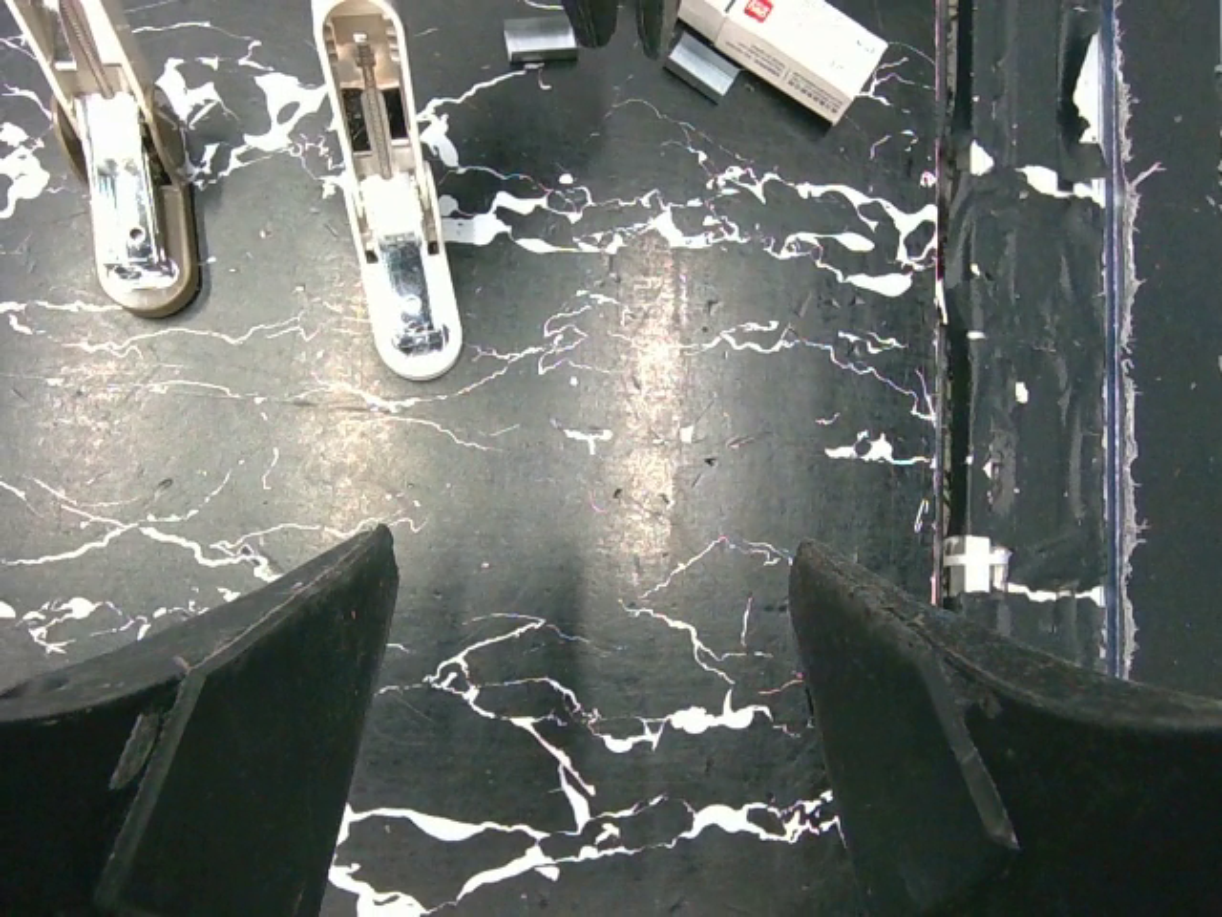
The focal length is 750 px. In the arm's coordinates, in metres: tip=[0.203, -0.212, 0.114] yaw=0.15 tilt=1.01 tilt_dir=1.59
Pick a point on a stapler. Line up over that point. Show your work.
Stapler: pixel (358, 33)
Where the gripper would land: (529, 558)
Offset right in the image ≈ -0.054 m
Offset up in the image ≈ 0.132 m
Image right, in the arm's axes = (cos(yaw), sin(yaw)) = (cos(0.15), sin(0.15)) = (0.989, 0.149)
Image up, in the arm's axes = (-sin(yaw), cos(yaw)) = (-0.149, 0.989)
Move = offset right · image right + offset up · image up = -0.054 · (0.989, 0.149) + 0.132 · (-0.149, 0.989) = (-0.073, 0.123) m
Target = tip + move = (0.203, -0.212) + (-0.073, 0.123) = (0.130, -0.089) m
Length of the move = √((-0.073)² + 0.123²) = 0.143 m
Lined up before the move (within 0.02 m)? 0.143 ≥ 0.02, so no
